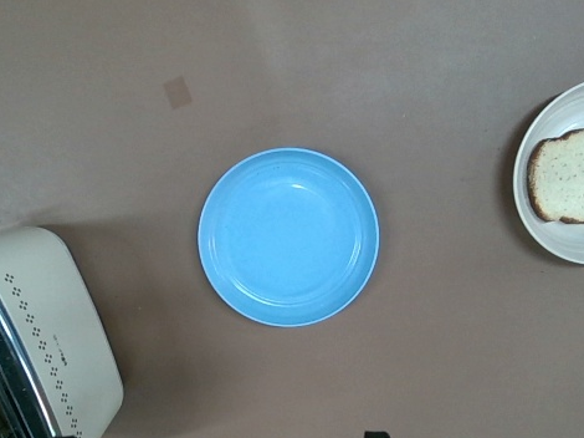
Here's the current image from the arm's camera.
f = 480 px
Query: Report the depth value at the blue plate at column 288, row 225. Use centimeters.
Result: About 54.3 cm
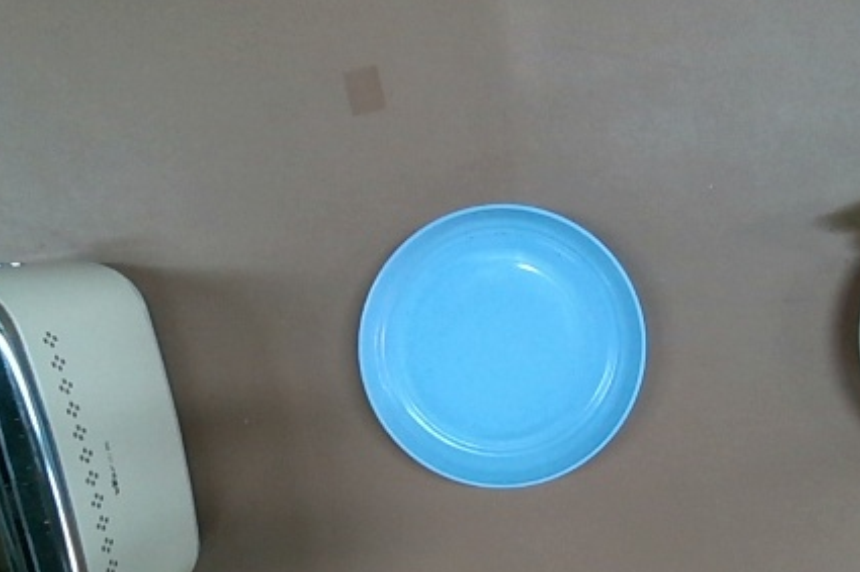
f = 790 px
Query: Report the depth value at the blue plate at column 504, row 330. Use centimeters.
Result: About 55.6 cm
